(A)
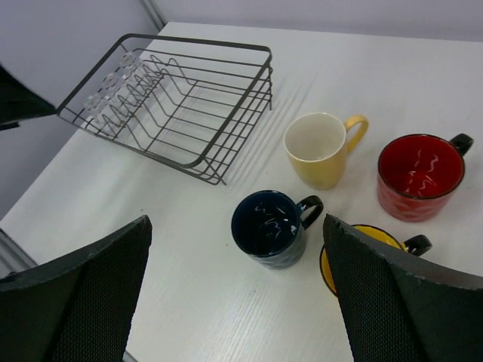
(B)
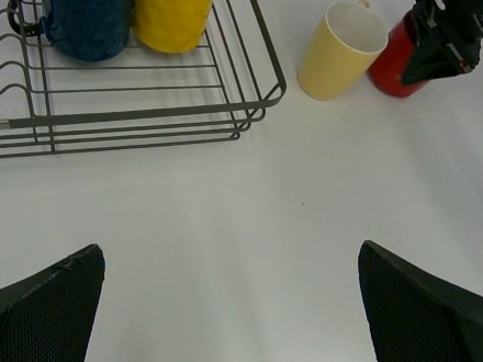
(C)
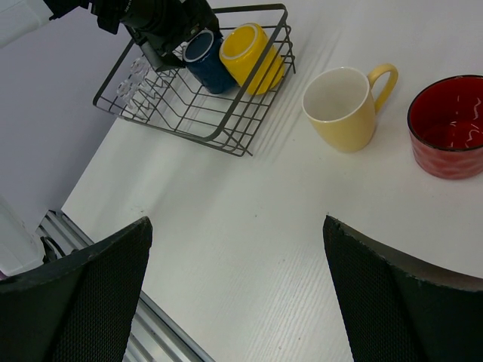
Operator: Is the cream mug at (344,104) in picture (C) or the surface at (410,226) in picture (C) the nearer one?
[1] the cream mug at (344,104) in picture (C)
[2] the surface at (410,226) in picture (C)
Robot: [2] the surface at (410,226) in picture (C)
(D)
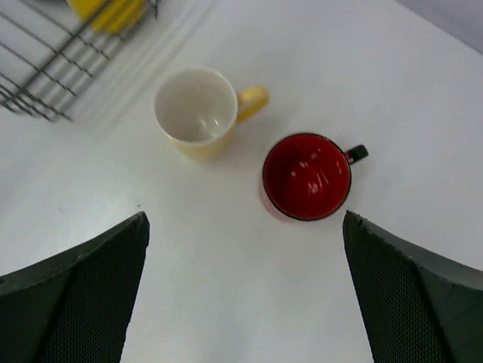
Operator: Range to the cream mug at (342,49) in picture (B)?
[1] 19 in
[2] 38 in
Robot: [1] 19 in
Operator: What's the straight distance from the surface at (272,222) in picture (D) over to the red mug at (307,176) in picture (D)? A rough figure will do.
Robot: 3 in
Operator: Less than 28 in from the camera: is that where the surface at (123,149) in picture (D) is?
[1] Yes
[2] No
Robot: [1] Yes
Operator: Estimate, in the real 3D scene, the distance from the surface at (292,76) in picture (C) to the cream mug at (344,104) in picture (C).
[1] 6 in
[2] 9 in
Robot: [1] 6 in
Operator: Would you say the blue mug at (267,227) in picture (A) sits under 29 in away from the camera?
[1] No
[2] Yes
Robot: [2] Yes
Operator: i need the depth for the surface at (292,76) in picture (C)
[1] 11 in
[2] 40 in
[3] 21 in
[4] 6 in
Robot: [3] 21 in
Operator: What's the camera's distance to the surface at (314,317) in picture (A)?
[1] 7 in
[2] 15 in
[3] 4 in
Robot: [2] 15 in
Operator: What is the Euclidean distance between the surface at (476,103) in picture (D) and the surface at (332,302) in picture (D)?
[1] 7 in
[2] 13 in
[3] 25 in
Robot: [2] 13 in
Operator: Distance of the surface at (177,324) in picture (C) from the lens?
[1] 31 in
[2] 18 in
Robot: [2] 18 in
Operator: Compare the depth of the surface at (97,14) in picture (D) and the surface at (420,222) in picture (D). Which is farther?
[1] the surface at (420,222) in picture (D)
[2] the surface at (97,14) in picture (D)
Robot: [1] the surface at (420,222) in picture (D)
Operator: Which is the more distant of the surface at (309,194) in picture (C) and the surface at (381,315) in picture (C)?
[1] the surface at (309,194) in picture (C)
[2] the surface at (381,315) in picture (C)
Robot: [1] the surface at (309,194) in picture (C)
